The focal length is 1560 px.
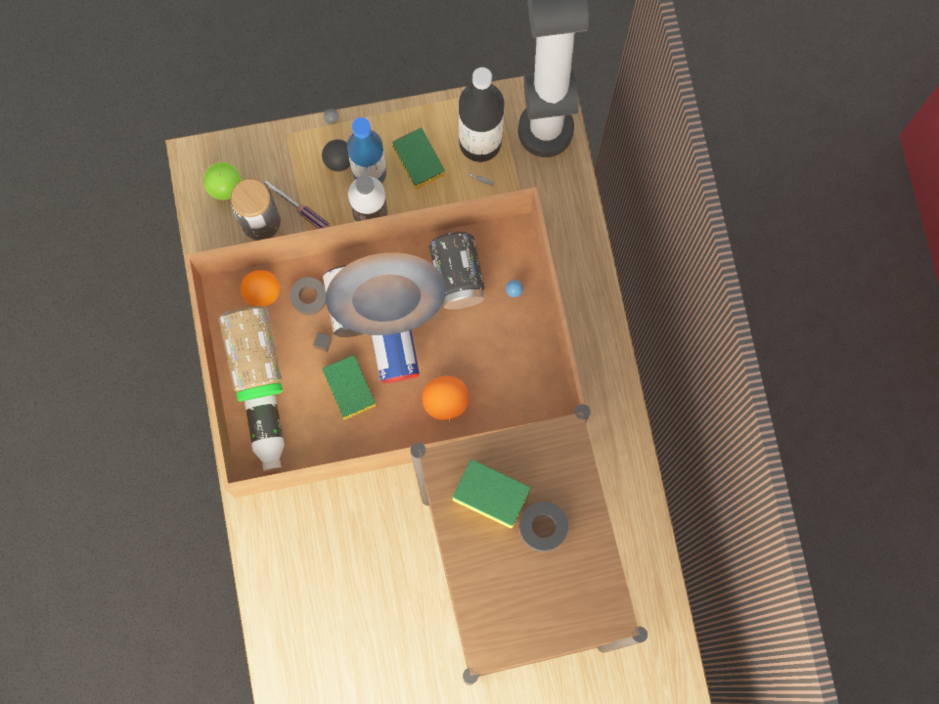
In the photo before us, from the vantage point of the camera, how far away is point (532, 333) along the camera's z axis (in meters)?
2.685

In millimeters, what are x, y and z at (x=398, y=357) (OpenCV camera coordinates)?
(-116, 9, 2554)

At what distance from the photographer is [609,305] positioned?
2700 millimetres

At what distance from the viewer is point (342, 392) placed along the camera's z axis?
263.4 cm

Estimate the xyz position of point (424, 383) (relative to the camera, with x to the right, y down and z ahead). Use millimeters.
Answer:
(-78, 54, 2666)

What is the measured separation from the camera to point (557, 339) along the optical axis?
8.804ft

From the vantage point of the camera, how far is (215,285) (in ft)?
8.866

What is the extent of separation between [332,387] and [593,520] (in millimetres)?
710

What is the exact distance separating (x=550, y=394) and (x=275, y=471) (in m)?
0.485

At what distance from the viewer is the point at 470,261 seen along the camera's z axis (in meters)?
2.639

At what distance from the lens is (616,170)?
3118 millimetres

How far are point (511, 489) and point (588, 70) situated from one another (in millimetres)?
1801

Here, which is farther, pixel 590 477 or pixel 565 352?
pixel 565 352

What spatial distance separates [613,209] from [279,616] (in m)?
1.171

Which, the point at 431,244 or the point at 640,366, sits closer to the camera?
the point at 431,244

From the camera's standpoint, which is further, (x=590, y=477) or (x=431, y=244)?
(x=431, y=244)

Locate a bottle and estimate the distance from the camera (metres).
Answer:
(265,431), 2.594 metres

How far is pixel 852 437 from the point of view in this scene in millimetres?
3447
